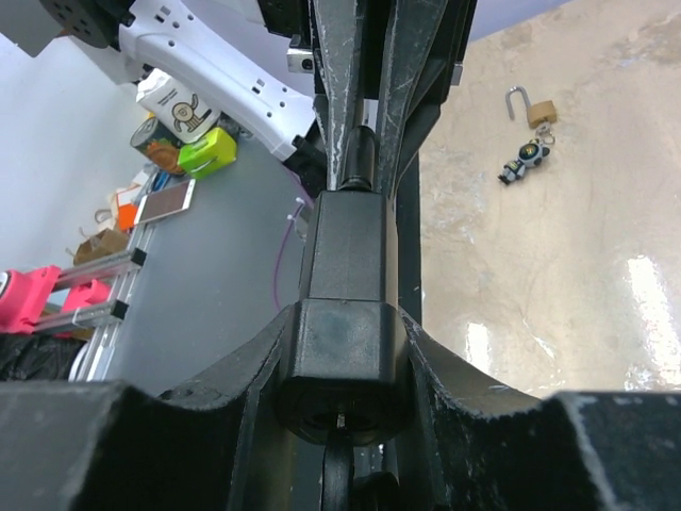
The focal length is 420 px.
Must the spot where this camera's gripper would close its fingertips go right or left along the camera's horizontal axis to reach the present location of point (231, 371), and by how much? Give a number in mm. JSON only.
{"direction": "left", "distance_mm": 23}

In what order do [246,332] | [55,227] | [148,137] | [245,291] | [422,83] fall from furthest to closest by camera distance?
1. [55,227]
2. [148,137]
3. [245,291]
4. [246,332]
5. [422,83]

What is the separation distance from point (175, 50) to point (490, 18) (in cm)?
46.0

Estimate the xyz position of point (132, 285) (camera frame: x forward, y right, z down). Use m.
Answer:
(0.768, -0.400, 0.044)

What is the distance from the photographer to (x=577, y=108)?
0.48m

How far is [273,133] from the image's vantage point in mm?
443

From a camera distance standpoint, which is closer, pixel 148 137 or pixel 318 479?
pixel 318 479

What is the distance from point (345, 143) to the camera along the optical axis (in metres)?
0.14

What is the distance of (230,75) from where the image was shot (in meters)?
0.42

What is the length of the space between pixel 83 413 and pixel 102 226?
275.7 centimetres

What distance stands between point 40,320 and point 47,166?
1762mm

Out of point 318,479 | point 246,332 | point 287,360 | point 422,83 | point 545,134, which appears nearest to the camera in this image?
point 318,479

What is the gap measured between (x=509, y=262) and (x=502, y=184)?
102mm

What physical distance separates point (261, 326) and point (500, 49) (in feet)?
1.68

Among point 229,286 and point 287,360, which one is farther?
point 229,286

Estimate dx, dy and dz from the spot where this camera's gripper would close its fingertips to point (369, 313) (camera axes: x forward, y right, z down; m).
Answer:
(-0.054, 0.006, -0.006)

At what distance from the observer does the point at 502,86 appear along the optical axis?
55.4cm

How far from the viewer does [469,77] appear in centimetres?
59.4

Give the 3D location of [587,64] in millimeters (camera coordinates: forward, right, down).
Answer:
(502, 290, -240)

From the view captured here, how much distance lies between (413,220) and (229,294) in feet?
0.96

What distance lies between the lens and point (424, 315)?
45.4 centimetres

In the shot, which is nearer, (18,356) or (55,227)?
(18,356)

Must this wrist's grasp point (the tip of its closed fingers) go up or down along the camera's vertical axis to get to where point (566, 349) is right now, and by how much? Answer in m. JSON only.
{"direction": "down", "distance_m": 0.060}

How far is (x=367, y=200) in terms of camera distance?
12.1cm

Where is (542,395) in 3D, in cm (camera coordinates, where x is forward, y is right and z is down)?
(36.1, 16.8, 11.6)

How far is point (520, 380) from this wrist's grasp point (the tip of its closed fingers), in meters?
0.29

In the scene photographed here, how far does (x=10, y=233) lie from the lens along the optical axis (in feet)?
6.77
